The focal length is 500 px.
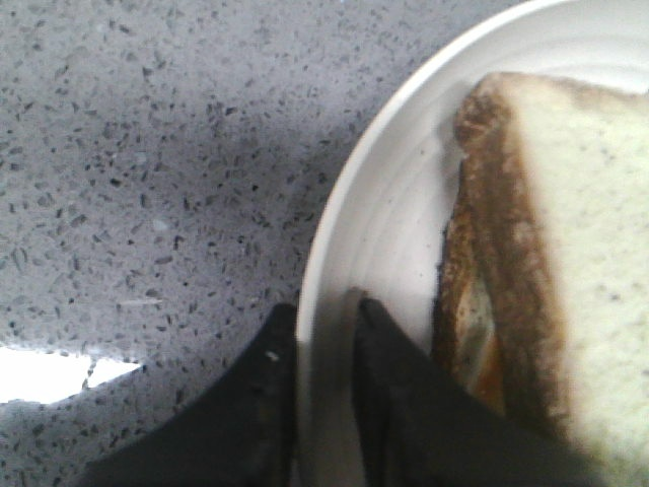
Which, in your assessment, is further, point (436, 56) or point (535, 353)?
point (436, 56)

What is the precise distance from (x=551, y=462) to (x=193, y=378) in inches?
3.40

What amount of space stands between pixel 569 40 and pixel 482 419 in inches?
4.42

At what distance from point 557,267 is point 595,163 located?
0.03 meters

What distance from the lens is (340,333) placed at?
122 millimetres

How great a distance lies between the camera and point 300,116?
0.14 m

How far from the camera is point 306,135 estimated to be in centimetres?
13.6

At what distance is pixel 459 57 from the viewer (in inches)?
4.79

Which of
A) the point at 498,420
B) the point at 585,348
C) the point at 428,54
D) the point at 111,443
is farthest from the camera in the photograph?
the point at 428,54

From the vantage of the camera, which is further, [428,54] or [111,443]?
[428,54]

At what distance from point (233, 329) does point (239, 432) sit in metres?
0.06

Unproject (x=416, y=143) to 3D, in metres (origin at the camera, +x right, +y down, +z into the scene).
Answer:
(0.024, -0.021, 0.133)

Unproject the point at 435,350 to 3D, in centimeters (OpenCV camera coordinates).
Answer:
(2.9, 3.4, 13.1)

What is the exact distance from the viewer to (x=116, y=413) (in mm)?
119

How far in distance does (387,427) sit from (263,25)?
0.354 feet

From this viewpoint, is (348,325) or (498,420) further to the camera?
(348,325)

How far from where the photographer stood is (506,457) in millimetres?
63

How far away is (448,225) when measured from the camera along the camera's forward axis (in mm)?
137

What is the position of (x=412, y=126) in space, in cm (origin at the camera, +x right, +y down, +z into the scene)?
(2.2, -2.4, 12.8)

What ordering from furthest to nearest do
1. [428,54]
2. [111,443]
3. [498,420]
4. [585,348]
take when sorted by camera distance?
1. [428,54]
2. [111,443]
3. [585,348]
4. [498,420]

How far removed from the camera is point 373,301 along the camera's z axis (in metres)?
0.12

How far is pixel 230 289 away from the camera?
0.419 ft

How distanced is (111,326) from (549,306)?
0.324 feet
